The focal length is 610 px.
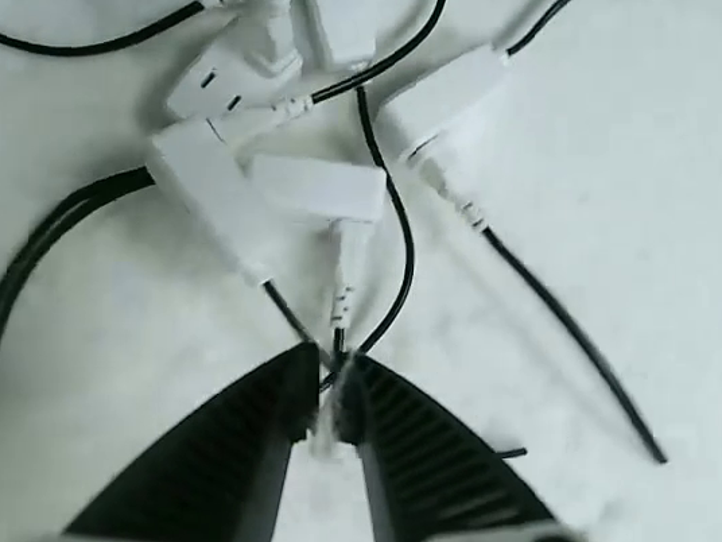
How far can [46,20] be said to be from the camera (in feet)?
0.773

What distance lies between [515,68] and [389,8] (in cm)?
5.7

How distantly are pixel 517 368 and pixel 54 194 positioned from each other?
0.192m

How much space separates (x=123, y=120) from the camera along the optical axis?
236 mm

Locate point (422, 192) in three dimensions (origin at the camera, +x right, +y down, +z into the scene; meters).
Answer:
(0.025, -0.032, 0.247)

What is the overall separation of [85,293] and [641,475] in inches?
9.05

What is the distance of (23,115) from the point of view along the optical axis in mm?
230

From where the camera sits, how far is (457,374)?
0.798ft

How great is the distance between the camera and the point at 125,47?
0.239 meters

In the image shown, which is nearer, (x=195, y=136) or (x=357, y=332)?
(x=195, y=136)

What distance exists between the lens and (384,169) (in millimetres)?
242

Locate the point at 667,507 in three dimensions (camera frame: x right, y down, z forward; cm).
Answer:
(12.4, 9.6, 25.0)

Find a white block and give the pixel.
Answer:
(206, 186)

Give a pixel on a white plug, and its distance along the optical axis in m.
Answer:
(317, 192), 0.223 m

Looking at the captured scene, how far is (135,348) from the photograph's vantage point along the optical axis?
228mm

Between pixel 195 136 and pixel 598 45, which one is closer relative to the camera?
pixel 195 136

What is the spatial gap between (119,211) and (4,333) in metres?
0.060

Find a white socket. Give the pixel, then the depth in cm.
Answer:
(231,77), 23.3 cm

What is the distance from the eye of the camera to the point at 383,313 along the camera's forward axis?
24.2 centimetres
